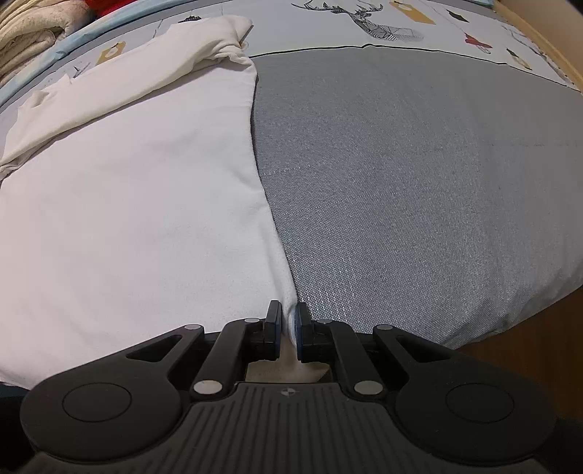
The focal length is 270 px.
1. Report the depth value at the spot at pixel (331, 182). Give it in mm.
The spot at pixel (331, 182) sits about 204 millimeters away.
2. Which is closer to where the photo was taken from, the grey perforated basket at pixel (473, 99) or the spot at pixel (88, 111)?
No grey perforated basket in view, so I can't say.
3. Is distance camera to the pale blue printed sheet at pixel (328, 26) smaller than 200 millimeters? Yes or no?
No
